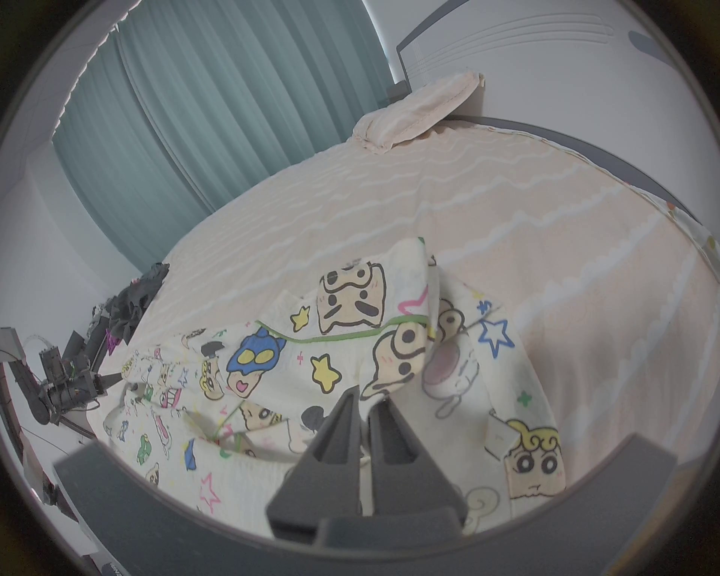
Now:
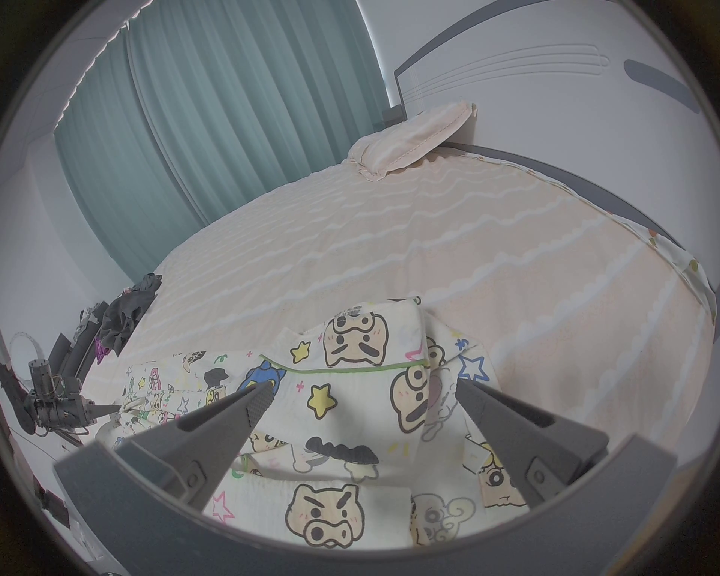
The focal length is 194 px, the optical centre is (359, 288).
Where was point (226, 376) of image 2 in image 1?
[222, 346]
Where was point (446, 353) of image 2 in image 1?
[466, 318]
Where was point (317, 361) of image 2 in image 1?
[313, 328]
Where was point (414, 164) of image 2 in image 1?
[421, 136]
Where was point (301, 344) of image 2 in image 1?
[301, 310]
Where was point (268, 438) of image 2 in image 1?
[263, 414]
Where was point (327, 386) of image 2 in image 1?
[326, 357]
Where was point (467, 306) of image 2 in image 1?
[484, 266]
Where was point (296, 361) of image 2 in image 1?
[296, 329]
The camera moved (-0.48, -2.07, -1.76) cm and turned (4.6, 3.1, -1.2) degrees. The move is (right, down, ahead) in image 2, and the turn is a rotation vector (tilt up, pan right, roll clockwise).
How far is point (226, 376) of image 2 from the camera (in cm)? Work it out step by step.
Match in image 1: (222, 346)
Lens distortion: too large to triangulate
Estimated depth ≈ 17.2 cm
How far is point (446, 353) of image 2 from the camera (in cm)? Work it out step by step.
Match in image 1: (466, 318)
Lens distortion: too large to triangulate
Estimated depth ≈ 12.7 cm
